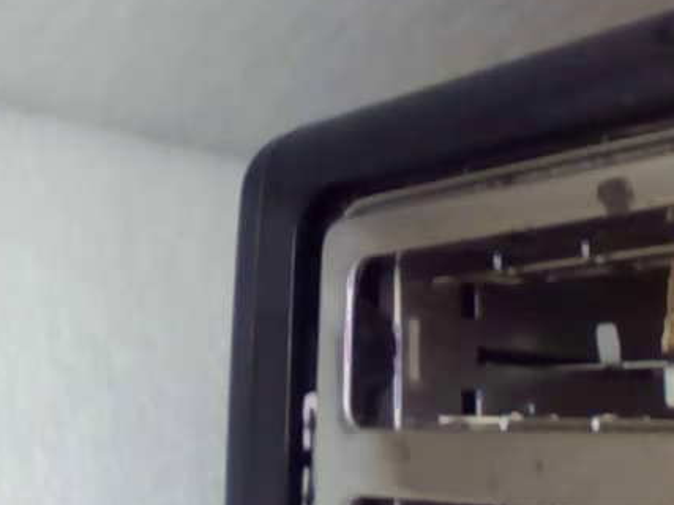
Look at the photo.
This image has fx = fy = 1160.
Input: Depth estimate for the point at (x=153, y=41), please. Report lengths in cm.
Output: The z-distance from the camera to the point at (x=153, y=41) is 46.7 centimetres.
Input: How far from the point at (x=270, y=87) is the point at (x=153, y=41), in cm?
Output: Measured in 3D, the distance from the point at (x=153, y=41) to the point at (x=270, y=87) is 6.2 centimetres.
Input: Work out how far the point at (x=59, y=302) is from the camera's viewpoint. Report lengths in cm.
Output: Looking through the camera, the point at (x=59, y=302) is about 46.0 centimetres away.
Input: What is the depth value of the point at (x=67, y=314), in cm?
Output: The camera is separated from the point at (x=67, y=314) by 46.0 centimetres.
